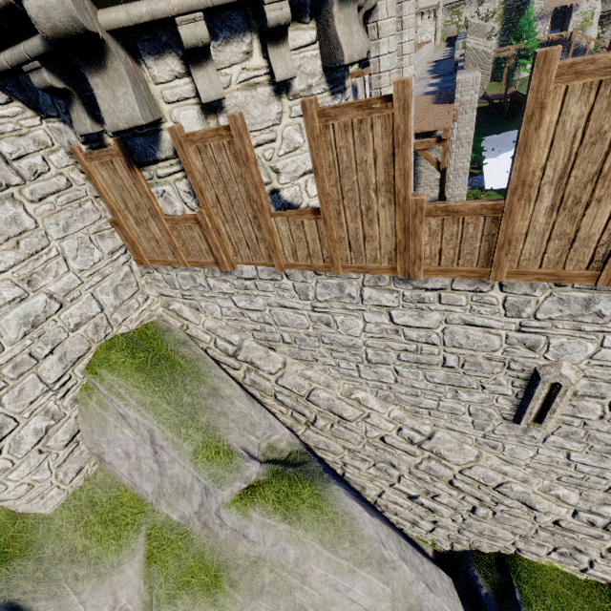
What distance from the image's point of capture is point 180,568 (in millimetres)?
5484

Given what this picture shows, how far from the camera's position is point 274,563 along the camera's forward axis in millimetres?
5520

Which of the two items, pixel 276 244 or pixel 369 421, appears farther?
pixel 369 421

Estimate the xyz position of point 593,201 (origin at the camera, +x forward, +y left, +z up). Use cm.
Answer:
(289, -273, 98)

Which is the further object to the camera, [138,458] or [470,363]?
[138,458]

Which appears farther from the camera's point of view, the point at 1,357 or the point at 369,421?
the point at 369,421

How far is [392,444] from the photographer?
6.82m

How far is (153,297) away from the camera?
6.70m

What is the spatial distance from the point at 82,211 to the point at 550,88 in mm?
6454

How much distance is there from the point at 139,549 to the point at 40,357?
3.83 meters

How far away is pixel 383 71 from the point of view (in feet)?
18.8

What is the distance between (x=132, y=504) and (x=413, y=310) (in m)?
6.25

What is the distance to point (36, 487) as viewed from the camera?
505 centimetres

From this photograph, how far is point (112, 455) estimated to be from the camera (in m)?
5.65

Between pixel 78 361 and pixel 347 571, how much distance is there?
6.18 m

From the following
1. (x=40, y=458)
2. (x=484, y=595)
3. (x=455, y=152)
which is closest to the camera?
(x=40, y=458)

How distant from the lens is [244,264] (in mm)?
5184

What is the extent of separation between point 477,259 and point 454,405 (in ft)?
10.5

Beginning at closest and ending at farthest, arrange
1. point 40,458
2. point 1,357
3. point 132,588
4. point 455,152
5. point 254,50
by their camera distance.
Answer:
point 254,50
point 1,357
point 40,458
point 132,588
point 455,152

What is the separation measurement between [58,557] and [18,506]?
109 centimetres

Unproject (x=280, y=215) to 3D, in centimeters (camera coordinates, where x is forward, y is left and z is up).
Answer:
(424, 35, 125)

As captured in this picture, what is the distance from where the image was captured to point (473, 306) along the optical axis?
413 cm

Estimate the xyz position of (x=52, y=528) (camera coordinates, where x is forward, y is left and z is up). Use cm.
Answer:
(530, 439, -387)
